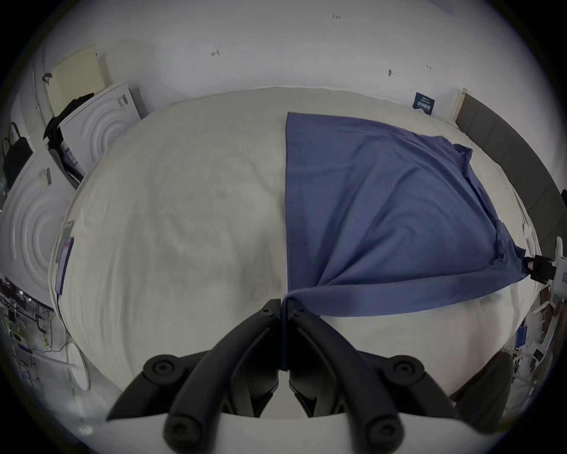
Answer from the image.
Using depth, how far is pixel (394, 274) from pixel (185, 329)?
Roughly 24.3 centimeters
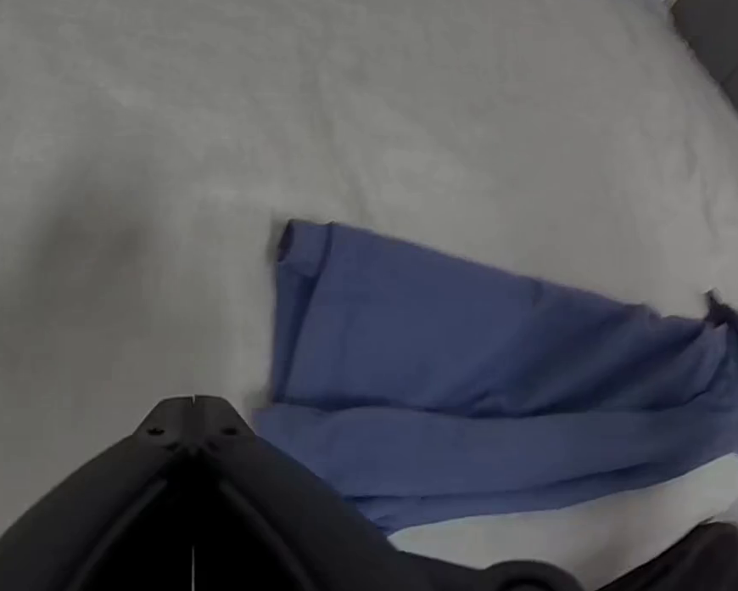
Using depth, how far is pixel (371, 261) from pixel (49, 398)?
Roughly 16.3 centimeters
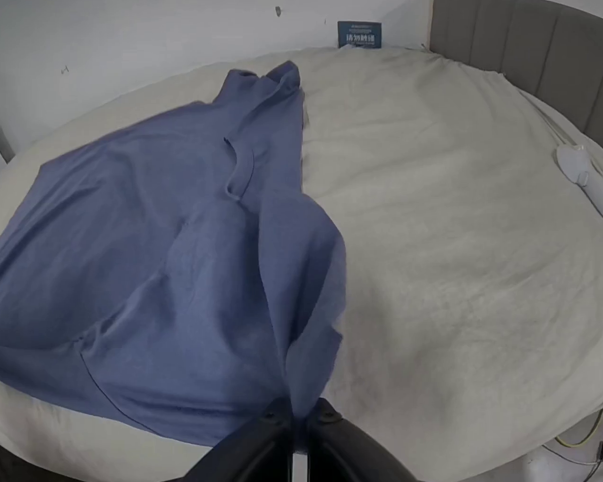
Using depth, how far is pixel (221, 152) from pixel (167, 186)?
Roughly 7.2 centimeters
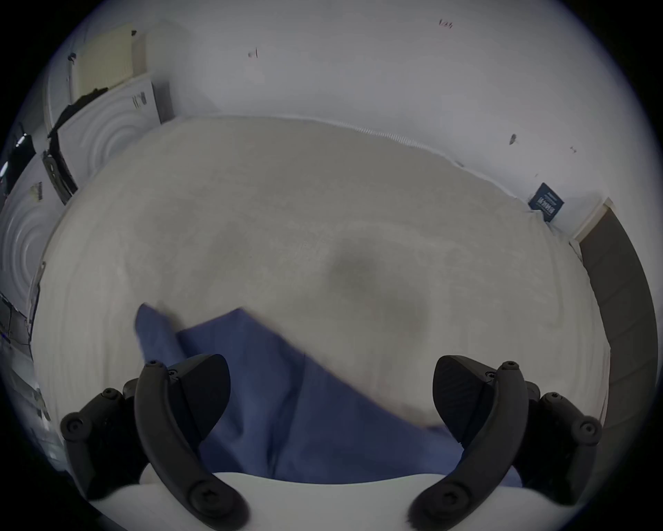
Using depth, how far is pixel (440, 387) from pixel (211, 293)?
Roughly 20.0 centimeters
